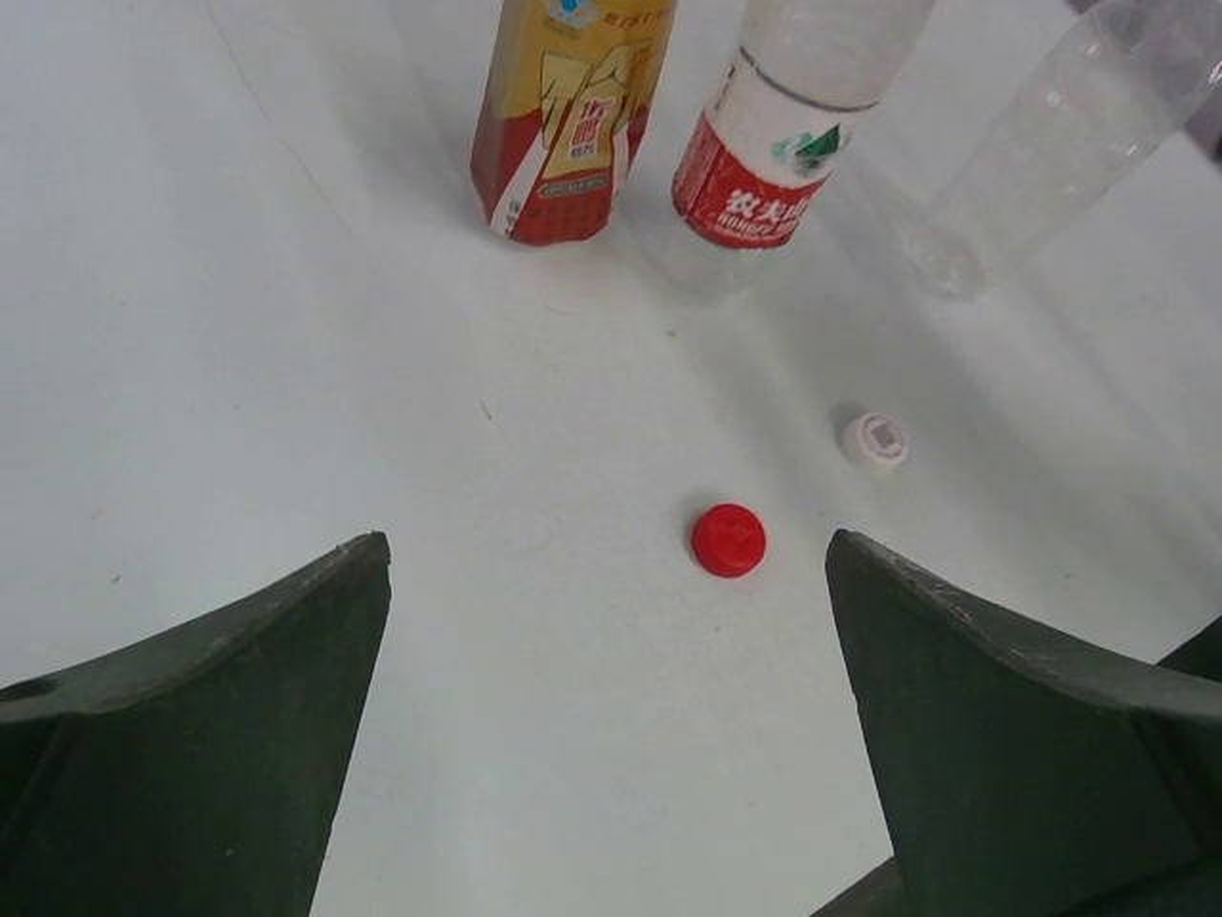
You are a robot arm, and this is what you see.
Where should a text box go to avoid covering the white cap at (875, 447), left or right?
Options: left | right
left
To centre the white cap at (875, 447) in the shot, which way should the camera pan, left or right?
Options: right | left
right
